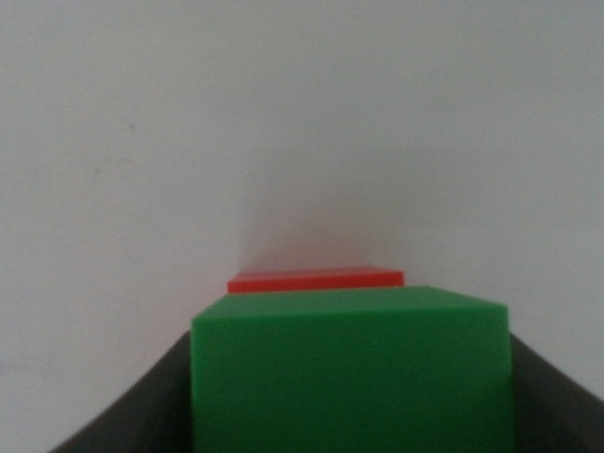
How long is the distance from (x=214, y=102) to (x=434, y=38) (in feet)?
0.28

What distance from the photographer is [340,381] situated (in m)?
0.10

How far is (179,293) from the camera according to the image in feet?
0.67

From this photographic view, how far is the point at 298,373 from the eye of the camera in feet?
0.33

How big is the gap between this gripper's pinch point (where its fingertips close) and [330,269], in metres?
0.09

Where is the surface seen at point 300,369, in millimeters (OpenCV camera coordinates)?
(0, 25, 100)

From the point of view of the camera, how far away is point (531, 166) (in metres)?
0.21

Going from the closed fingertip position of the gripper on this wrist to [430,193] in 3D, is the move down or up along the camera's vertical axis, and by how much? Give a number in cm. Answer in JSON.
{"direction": "up", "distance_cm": 4.2}

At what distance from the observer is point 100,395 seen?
0.664 feet

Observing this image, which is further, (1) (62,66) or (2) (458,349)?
(1) (62,66)

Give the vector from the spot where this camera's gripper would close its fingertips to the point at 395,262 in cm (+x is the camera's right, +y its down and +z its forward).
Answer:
(2.4, -1.6, 8.9)

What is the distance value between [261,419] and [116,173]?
0.13 meters

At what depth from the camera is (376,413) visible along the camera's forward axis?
3.92 inches

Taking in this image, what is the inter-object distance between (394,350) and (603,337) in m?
0.15

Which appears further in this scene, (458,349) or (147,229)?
(147,229)

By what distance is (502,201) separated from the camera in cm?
21.1

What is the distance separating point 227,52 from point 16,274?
0.11 m

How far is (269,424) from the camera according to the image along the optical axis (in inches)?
3.91

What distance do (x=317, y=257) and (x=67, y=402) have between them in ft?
0.33

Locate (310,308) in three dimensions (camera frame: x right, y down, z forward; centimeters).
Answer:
(0.2, 1.6, 11.3)

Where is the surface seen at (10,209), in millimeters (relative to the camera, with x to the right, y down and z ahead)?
(-100, -6, 204)

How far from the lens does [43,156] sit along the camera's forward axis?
20.6 centimetres

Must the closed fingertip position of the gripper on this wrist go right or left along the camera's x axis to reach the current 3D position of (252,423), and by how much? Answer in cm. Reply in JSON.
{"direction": "left", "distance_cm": 1.9}

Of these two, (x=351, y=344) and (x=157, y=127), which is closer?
(x=351, y=344)

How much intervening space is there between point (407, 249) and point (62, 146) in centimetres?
12.8
